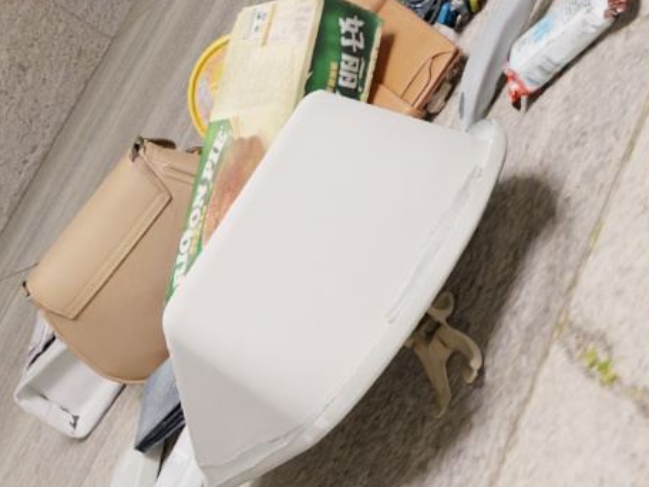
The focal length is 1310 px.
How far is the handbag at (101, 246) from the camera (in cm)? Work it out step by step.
Edge pixels: (196, 153), (54, 334)
Physical size ≈ 19.1 cm
Apparent size = √((196 − 54)² + (334 − 153)²) = 230 px
Distance from the camera = focal length × physical size / apparent size = 1310 × 19.1 / 230 = 108.8 cm
